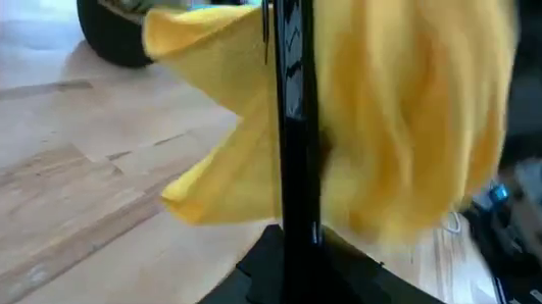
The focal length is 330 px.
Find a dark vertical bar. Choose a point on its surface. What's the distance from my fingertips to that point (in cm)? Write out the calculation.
Where the fingertips would meet: pixel (301, 244), depth ≈ 11.0 cm
Dark vertical bar: pixel (301, 71), depth ≈ 8.4 cm
Forward = object depth - fingertip depth = 8.4 - 11.0 = -2.6 cm
Right of the fingertips ≈ -0.2 cm
Down from the fingertips ≈ -4.8 cm
Total distance = √(forward² + right² + down²) = √((-2.6)² + (-0.2)² + (-4.8)²) = 5.5 cm
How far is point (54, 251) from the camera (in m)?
0.208
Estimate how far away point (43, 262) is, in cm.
20.0
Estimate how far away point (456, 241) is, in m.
0.620
